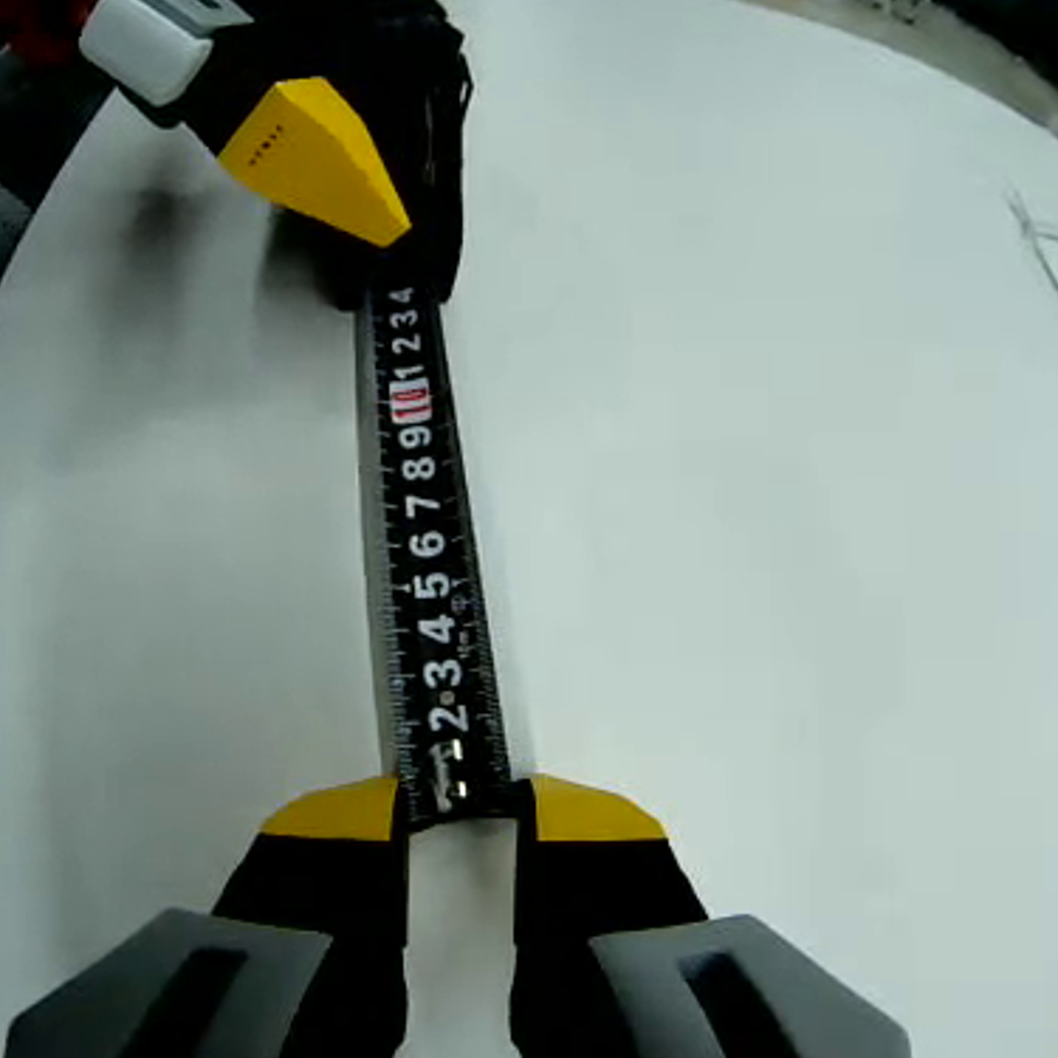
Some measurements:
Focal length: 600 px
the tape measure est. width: 2.3 centimeters.
